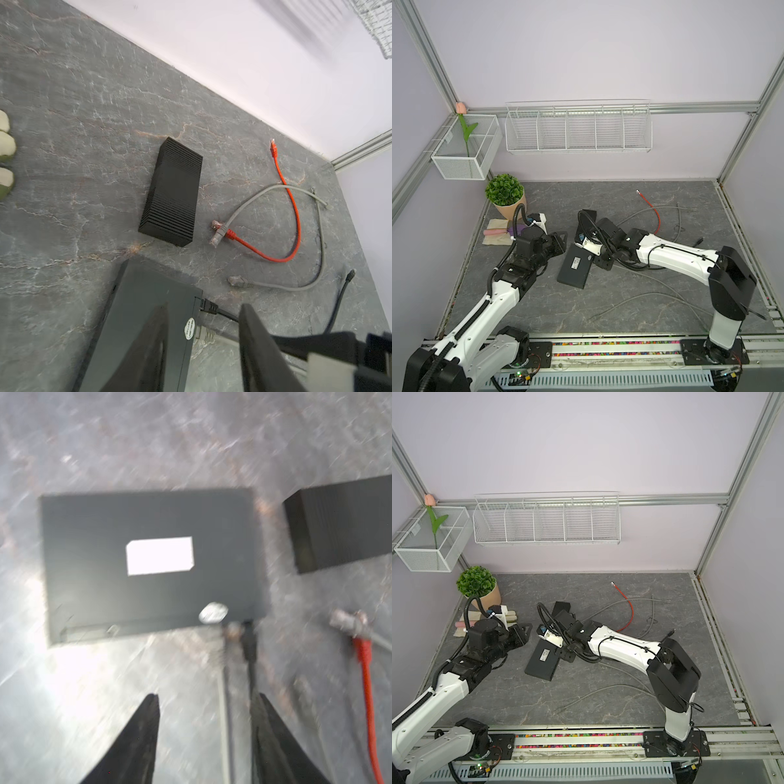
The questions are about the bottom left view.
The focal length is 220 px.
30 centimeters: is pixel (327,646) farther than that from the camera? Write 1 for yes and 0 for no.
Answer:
0
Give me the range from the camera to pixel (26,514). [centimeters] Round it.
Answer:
18 centimeters
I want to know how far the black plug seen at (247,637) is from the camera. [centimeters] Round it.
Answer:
18 centimeters
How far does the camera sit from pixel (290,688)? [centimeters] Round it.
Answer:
20 centimeters
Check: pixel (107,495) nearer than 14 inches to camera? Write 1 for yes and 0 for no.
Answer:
1
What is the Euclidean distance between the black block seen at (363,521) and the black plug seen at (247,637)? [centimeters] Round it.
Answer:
14 centimeters
